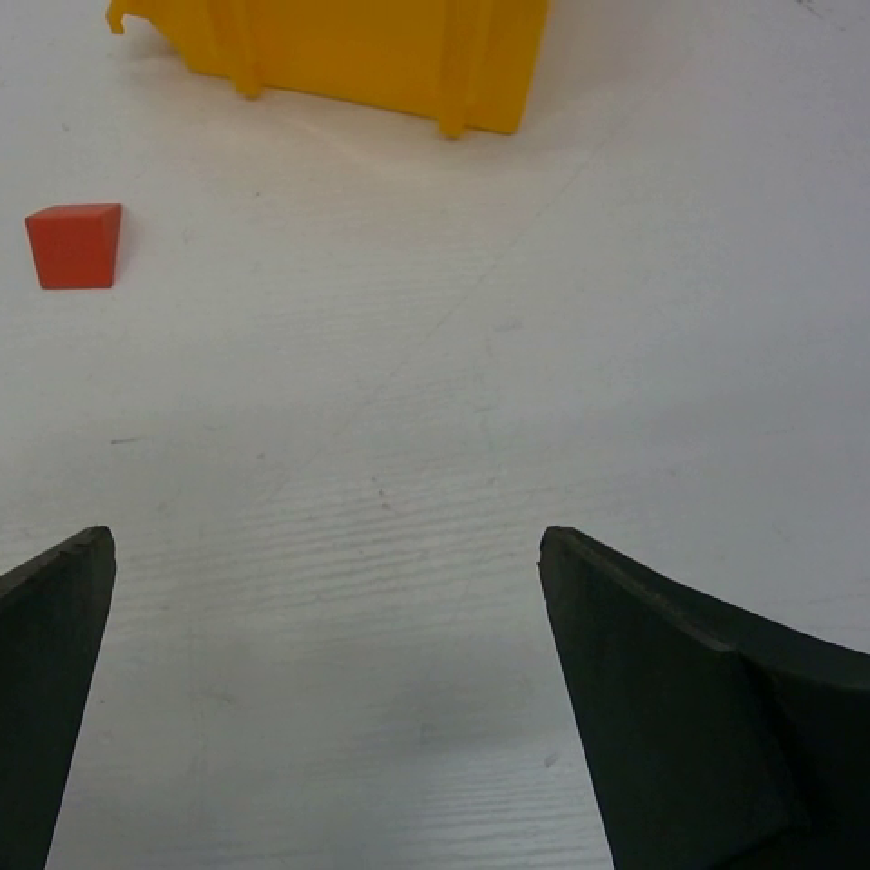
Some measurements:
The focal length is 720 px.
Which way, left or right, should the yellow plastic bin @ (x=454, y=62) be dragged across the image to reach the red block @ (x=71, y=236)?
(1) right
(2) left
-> 2
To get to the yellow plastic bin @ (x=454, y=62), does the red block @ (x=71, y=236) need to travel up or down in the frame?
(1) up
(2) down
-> 1
